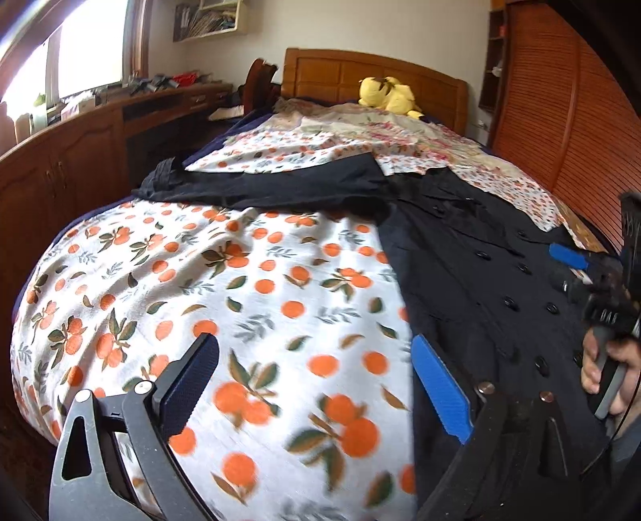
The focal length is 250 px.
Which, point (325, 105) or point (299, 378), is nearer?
point (299, 378)

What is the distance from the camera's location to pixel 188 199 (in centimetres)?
33.6

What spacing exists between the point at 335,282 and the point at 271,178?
237 mm

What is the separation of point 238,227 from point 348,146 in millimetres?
400

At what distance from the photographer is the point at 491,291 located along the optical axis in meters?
0.23

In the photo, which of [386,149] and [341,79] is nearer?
[386,149]

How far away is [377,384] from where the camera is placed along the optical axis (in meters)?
0.15

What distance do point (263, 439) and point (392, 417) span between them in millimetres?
81

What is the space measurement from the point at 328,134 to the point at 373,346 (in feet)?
2.44

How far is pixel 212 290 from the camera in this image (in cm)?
21.3

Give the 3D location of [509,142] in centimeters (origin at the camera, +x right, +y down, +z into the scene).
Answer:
(121.3, -79.9, 103.7)

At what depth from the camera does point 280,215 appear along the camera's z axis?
1.061 feet

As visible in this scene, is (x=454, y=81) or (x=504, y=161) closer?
(x=504, y=161)

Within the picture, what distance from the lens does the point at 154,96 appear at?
0.77m

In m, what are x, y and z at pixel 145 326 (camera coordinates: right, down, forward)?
(-0.142, 0.047, 0.167)

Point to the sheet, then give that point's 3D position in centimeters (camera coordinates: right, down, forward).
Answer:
[248, 280], at (-6.4, 1.0, 23.0)

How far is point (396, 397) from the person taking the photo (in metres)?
0.14

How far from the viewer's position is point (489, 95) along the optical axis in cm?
117.7
